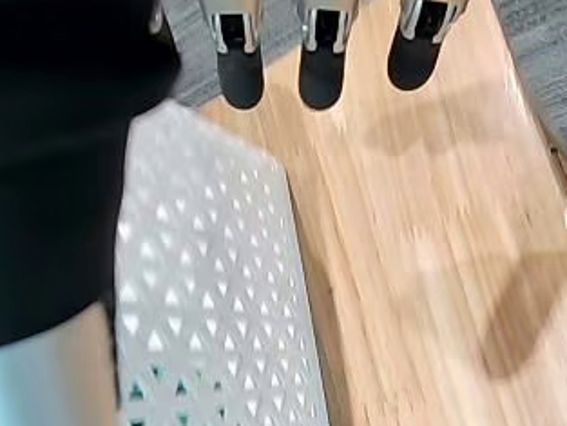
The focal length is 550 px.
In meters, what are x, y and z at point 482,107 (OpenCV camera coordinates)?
(0.100, -0.052, 0.276)

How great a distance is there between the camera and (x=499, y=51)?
0.910 ft

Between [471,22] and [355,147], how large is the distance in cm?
8.7

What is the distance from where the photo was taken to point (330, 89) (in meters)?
0.17

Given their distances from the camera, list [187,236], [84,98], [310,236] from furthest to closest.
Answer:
[310,236]
[187,236]
[84,98]

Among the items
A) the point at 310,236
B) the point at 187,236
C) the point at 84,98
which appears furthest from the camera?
the point at 310,236

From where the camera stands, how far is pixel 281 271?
0.28 m

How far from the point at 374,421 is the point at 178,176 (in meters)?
0.15

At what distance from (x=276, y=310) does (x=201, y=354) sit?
6.2 cm

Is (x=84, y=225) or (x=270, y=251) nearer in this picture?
(x=84, y=225)

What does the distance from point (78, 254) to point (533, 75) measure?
0.82 metres

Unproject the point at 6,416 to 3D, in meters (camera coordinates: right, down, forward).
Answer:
(-0.033, 0.024, 0.064)

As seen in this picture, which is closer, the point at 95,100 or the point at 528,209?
the point at 95,100

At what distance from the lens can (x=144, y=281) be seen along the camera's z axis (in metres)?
0.20

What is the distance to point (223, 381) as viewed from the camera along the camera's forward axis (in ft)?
0.72

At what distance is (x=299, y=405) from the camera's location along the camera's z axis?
257mm

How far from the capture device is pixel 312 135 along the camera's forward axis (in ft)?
1.07

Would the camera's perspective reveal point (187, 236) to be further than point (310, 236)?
No

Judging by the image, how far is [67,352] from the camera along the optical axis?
66 mm

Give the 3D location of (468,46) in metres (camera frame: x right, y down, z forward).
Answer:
(0.095, -0.086, 0.285)

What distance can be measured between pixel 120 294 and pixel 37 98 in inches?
5.87

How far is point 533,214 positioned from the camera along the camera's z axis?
252mm

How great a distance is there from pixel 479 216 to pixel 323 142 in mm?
101
